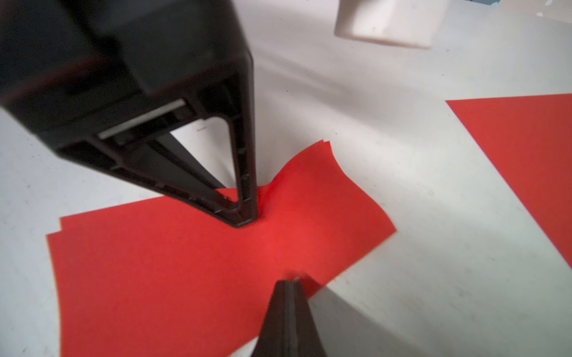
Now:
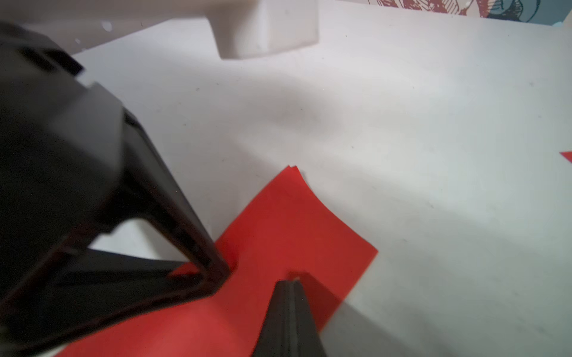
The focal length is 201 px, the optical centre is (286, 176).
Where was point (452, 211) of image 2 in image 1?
[350, 134]
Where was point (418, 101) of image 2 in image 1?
[352, 56]
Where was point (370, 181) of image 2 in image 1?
[294, 113]
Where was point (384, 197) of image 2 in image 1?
[302, 125]
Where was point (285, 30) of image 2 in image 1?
moved
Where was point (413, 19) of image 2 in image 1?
out of view
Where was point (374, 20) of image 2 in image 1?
out of view
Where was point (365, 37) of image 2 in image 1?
out of view
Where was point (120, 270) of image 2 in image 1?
moved
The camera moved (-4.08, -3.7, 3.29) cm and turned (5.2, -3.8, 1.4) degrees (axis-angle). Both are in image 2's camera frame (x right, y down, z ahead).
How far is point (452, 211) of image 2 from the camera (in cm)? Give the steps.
In image 1: (350, 134)
Lens distortion: small
Corrected for the turn = (350, 134) rotated by (-5.2, 3.8, -1.4) degrees = (363, 150)
Shift in x = 363 − 452 = -89 px
Pixels from centre = 363 − 286 = 77 px
Depth = (focal length × move right − pixels from centre × move ahead) ÷ shift = (201 × (-4.08) − 77 × 3.29) ÷ (-89) = (-820.08 − 253.33) ÷ (-89) = -1073.41 ÷ (-89) = 12.1 cm
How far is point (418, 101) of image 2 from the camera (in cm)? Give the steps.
In image 1: (352, 56)
Lens distortion: small, but non-square pixels can throw off triangulation
Depth by eye ≈ 18.8 cm
